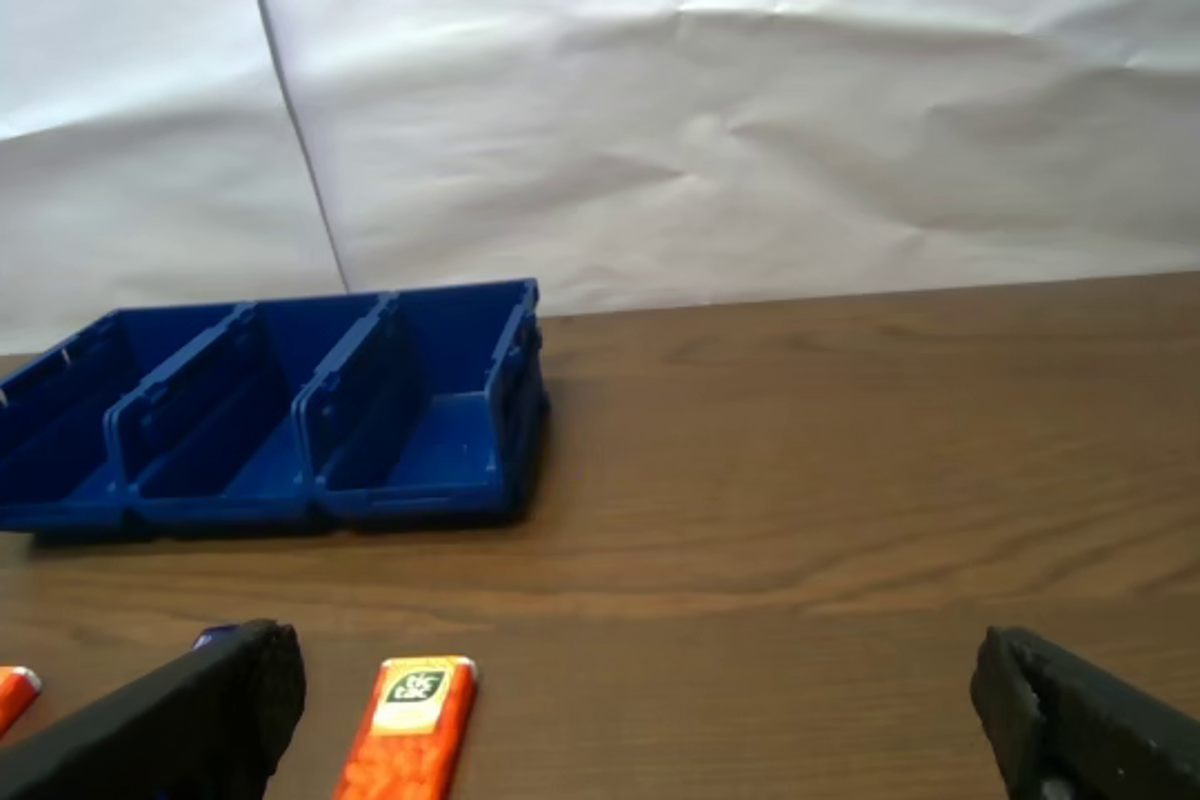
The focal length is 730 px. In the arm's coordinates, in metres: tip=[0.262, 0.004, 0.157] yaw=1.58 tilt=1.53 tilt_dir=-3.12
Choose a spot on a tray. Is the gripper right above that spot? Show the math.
Tray: at (252, 412)
Going straight down, the gripper lands: below the picture
Offset right in the picture ≈ -0.274 m
Offset up in the picture ≈ 0.322 m
Picture right, in the arm's axes = (cos(yaw), sin(yaw)) = (cos(1.58), sin(1.58)) = (-0.009, 1.000)
Picture up, in the arm's axes = (-sin(yaw), cos(yaw)) = (-1.000, -0.009)
Move = offset right · picture right + offset up · picture up = -0.274 · (-0.009, 1.000) + 0.322 · (-1.000, -0.009) = (-0.320, -0.277) m
New position = tip + move = (0.262, 0.004) + (-0.320, -0.277) = (-0.058, -0.273) m
Distance to move = √((-0.320)² + (-0.277)²) = 0.423 m
Lined up (within 0.02 m)? 0.423 ≥ 0.02, so no
